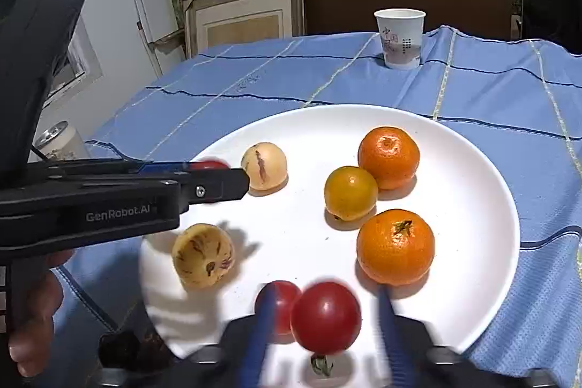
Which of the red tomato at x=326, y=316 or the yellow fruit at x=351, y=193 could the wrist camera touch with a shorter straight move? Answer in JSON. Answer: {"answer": "the red tomato"}
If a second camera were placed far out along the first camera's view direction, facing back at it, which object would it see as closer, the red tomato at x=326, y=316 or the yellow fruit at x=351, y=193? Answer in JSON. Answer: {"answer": "the yellow fruit"}
